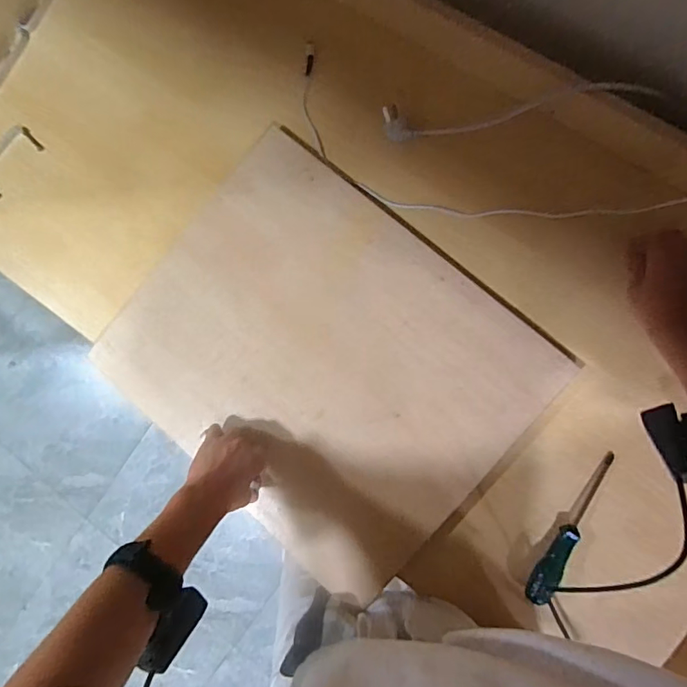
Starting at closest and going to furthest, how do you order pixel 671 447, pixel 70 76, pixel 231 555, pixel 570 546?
1. pixel 671 447
2. pixel 570 546
3. pixel 70 76
4. pixel 231 555

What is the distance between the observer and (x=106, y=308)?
2.129 feet

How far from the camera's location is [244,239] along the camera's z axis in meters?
0.626

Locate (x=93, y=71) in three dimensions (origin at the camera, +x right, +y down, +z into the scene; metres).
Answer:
(-0.361, -0.389, 0.693)

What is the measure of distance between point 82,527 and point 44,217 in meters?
1.054

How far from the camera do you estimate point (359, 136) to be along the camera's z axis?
2.087 feet

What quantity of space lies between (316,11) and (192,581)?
1372 millimetres

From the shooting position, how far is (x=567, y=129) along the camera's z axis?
58.7 centimetres

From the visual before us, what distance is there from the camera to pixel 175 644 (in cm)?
39.3

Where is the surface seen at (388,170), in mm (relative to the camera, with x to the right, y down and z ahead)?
(57, -224, 636)

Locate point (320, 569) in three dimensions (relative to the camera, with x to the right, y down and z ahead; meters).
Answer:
(-0.030, 0.283, 0.572)

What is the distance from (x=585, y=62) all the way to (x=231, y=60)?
1.567 feet

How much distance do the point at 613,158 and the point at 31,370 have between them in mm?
1588

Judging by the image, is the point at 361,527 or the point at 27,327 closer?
the point at 361,527

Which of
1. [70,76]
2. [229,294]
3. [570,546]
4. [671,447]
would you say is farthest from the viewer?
[70,76]

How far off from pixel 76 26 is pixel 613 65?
0.747 m

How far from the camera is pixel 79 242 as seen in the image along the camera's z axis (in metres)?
0.673

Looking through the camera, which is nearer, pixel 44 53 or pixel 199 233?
pixel 199 233

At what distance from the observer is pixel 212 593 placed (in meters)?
1.340

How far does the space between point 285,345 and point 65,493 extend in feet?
3.916

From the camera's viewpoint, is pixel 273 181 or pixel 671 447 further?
pixel 273 181

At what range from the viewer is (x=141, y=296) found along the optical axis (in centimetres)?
64.1

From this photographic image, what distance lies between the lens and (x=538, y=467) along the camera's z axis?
56.9 centimetres
